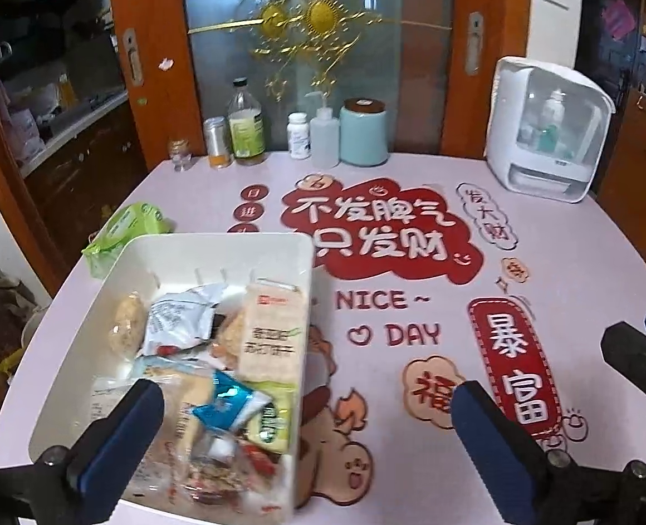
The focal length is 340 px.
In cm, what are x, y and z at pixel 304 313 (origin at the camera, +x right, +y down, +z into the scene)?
(-1.7, 4.6, 30.6)

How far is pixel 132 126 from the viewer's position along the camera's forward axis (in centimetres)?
174.1

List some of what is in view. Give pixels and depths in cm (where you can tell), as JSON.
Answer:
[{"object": "green wipes pack", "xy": [128, 232]}, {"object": "white rectangular plastic bin", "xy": [217, 266], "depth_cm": 43.1}, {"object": "pink printed tablecloth", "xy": [585, 255], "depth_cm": 51.5}]

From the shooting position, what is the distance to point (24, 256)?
973 millimetres

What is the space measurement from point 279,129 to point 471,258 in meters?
0.55

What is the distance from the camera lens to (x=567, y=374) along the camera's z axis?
340 millimetres

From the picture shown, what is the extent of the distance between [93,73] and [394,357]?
7.802 feet

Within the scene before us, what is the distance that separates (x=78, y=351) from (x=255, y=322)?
19.5 cm

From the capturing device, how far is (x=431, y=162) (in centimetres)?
75.5

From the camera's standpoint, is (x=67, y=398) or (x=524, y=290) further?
(x=524, y=290)

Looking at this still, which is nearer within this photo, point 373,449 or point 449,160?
point 373,449

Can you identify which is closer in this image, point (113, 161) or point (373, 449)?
point (373, 449)

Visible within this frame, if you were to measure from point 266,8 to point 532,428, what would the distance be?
0.88 meters

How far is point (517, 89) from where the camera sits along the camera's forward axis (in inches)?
21.04

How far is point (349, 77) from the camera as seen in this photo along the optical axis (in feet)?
2.33

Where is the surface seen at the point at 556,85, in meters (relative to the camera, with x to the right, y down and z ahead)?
(0.495, -0.381, 0.525)

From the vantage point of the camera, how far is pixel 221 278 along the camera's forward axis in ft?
1.46

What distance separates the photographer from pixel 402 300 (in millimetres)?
437
